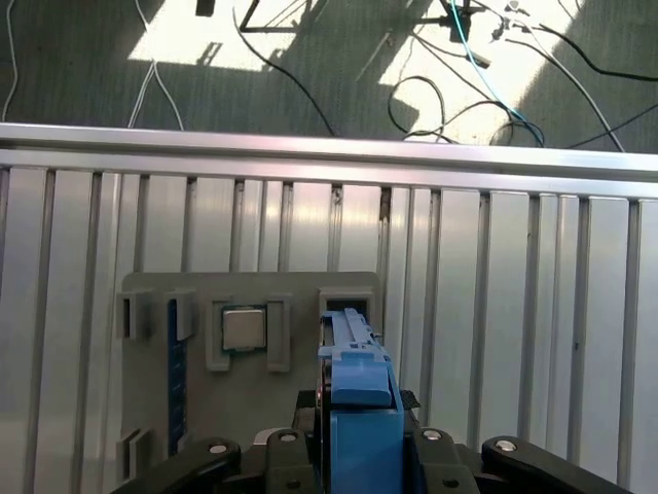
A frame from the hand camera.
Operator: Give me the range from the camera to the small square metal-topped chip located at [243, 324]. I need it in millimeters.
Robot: It's roughly 312mm from the lens.
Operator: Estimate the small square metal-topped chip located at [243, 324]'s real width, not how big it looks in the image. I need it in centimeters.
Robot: The small square metal-topped chip located at [243, 324]: about 3.1cm.
